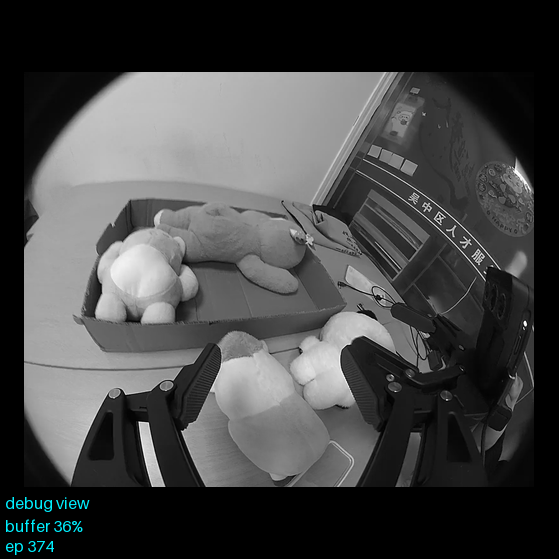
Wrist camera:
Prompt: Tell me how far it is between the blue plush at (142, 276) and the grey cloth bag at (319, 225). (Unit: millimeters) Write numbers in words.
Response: six hundred sixty-five millimetres

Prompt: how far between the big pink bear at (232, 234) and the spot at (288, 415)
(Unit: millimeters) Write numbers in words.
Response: three hundred sixteen millimetres

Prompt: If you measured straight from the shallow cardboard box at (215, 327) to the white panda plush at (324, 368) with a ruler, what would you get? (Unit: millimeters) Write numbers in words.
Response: one hundred seventy-three millimetres

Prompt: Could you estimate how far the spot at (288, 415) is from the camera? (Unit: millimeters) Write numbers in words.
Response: one hundred seventy-one millimetres

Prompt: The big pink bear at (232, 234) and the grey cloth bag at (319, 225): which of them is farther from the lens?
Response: the grey cloth bag

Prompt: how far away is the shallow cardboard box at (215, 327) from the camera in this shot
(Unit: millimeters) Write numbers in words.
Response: two hundred thirty-six millimetres

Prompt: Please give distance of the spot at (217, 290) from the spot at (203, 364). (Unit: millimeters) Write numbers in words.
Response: two hundred eighty-seven millimetres

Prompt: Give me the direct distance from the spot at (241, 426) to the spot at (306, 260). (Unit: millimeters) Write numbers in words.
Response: three hundred ninety-one millimetres

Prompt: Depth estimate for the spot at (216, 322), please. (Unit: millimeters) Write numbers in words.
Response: two hundred twenty-seven millimetres

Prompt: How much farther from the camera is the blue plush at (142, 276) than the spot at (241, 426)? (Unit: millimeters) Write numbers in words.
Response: thirty-two millimetres

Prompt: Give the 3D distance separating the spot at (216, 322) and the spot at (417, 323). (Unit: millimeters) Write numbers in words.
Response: two hundred thirty-two millimetres

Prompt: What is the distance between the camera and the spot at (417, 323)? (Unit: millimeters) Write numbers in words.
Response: one hundred seventy-four millimetres

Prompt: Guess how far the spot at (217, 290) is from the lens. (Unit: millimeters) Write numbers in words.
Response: three hundred sixty-two millimetres

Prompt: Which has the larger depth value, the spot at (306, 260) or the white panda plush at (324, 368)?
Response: the spot at (306, 260)

